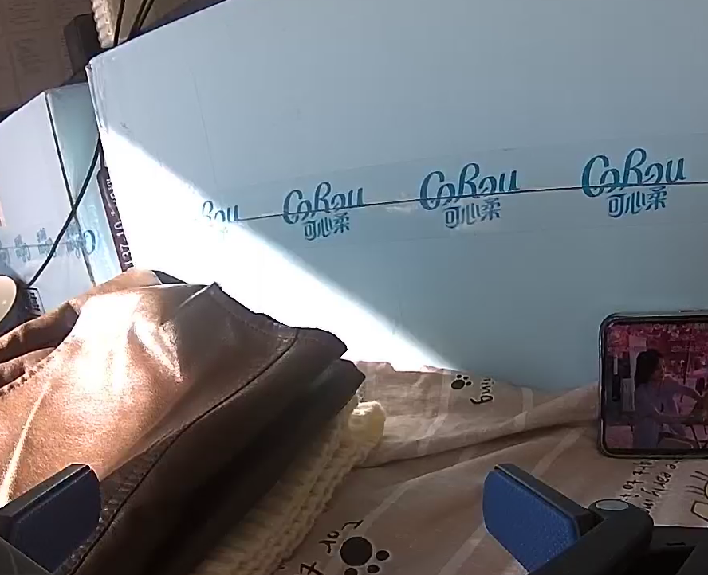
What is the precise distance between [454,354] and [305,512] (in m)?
0.137

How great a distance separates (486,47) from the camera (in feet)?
0.942

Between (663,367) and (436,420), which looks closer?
(663,367)

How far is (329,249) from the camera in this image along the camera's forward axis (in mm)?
366

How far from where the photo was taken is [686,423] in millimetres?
268

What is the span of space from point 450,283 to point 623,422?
12.5cm

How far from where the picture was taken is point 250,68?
0.347 m

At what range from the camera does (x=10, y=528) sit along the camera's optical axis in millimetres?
80

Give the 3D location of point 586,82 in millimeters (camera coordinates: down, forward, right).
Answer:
(-103, 272, 118)

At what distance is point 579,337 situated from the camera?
314 millimetres

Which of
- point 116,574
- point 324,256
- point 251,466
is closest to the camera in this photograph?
point 116,574

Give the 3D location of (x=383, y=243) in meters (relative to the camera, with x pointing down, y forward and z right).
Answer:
(-0.026, 0.350, 0.018)

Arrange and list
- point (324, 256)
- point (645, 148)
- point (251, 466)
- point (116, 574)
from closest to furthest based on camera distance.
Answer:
1. point (116, 574)
2. point (251, 466)
3. point (645, 148)
4. point (324, 256)

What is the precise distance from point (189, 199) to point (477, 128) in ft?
0.672

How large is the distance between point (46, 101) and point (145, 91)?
0.143 m

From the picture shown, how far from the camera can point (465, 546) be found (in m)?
0.230

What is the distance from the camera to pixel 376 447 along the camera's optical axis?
313 mm

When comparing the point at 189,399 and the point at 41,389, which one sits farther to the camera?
the point at 41,389

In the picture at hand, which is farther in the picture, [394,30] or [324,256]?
[324,256]

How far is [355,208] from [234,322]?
105 mm

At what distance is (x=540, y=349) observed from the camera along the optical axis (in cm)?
32.5

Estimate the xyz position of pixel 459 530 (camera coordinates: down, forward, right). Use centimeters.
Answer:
(10.3, 24.0, 4.7)

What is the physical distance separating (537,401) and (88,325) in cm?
26.9
